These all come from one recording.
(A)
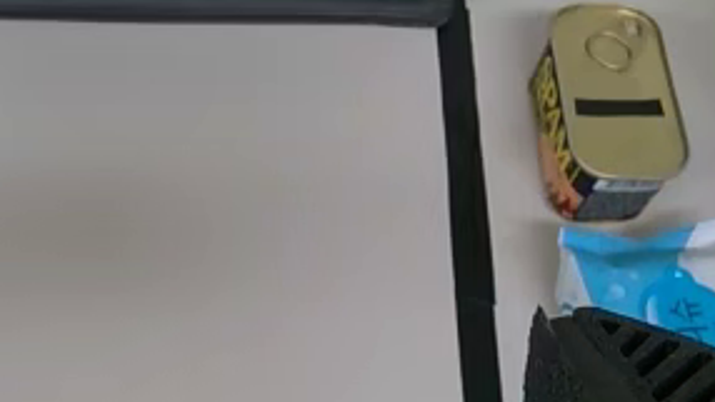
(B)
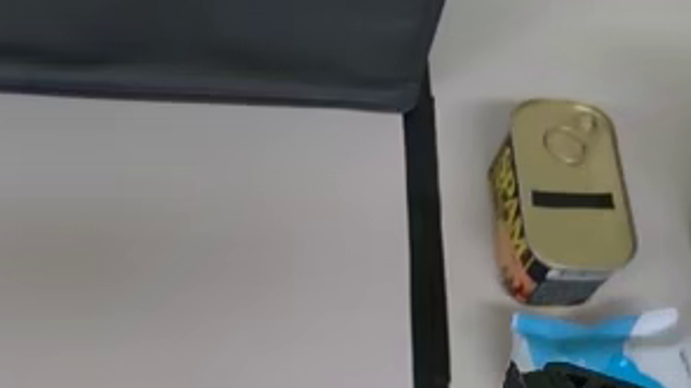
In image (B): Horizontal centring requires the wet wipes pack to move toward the left.
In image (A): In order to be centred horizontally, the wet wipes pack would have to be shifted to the left.
